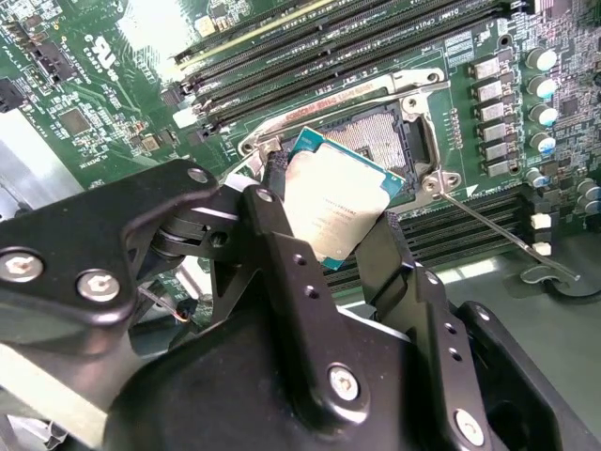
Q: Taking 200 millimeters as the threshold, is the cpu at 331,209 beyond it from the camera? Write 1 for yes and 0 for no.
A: 0
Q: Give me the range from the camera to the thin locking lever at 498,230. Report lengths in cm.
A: roughly 20.6 centimeters
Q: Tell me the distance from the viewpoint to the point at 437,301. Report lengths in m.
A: roughly 0.111 meters
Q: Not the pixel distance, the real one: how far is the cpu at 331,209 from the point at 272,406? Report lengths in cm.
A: roughly 9.9 centimeters
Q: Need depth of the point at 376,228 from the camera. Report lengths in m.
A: roughly 0.155 meters
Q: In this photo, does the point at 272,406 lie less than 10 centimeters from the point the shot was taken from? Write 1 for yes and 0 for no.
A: 1
